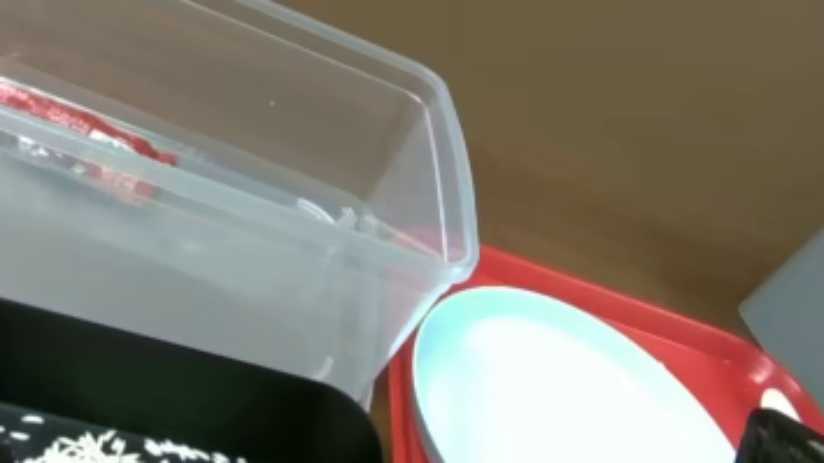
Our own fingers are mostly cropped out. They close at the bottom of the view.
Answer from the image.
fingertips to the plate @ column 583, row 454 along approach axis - 0.20 metres
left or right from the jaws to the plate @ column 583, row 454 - right
